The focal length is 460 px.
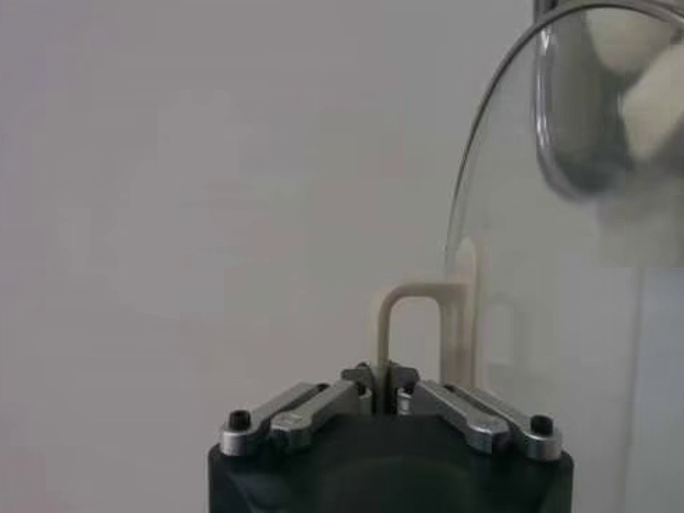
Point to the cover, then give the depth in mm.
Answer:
(609, 278), 556 mm

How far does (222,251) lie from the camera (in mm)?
613

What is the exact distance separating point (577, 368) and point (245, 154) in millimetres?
505

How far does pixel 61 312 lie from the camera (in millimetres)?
629

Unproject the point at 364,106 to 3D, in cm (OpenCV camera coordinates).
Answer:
(2.9, -19.3, 59.3)

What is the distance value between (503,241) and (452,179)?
10.3 cm

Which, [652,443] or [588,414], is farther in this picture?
[588,414]

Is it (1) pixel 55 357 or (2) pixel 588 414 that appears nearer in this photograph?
(2) pixel 588 414

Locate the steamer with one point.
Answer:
(666,96)

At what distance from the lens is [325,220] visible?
0.60m

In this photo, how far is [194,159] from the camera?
0.61m

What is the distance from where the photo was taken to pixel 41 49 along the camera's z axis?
603mm

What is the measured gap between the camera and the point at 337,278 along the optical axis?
60.0 centimetres

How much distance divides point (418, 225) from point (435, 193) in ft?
0.15

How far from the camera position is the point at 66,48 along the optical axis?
1.968 ft

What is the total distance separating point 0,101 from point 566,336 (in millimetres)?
792

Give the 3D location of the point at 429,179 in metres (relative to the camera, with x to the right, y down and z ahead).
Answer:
(0.113, -0.099, 0.584)

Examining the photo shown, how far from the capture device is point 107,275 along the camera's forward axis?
623 mm
